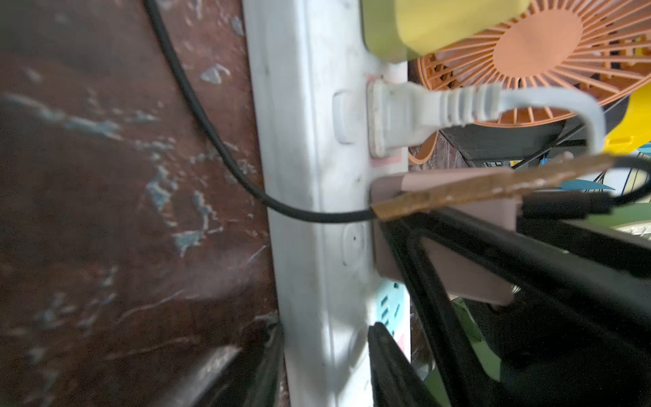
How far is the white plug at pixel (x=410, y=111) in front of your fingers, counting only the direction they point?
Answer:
roughly 0.024m
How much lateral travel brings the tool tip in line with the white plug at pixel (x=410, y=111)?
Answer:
right: 0.031m
